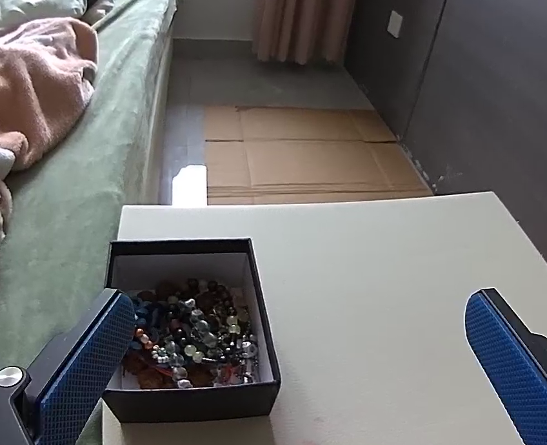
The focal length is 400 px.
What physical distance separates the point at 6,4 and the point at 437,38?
1179 millimetres

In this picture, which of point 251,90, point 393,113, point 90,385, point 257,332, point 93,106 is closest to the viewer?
point 90,385

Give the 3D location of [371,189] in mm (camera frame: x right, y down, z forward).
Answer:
(290, -95, 1154)

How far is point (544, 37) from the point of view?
648 millimetres

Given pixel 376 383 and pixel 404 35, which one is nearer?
pixel 376 383

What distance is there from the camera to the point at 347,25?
161.3cm

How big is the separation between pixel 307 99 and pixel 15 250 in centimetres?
137.5

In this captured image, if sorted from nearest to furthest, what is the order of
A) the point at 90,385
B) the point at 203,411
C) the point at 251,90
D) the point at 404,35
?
the point at 90,385
the point at 203,411
the point at 404,35
the point at 251,90

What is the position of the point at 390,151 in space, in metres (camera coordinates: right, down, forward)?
(0.405, -0.241, 1.317)

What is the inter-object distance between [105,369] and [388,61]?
4.973 feet

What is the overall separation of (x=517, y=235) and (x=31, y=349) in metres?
0.492

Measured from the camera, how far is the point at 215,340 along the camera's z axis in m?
0.247

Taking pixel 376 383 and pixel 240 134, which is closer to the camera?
pixel 376 383

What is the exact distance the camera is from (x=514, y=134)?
0.793 meters

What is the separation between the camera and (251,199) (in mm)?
1074

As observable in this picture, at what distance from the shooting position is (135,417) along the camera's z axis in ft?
0.725

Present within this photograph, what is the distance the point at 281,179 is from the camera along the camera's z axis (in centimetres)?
114.8

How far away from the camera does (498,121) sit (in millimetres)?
841

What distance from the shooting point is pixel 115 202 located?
38.9 cm

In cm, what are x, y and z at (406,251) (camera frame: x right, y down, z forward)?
(13.0, 3.0, 37.5)

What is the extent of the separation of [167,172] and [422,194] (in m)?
0.769

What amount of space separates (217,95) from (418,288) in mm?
1306

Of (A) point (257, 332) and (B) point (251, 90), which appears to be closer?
(A) point (257, 332)
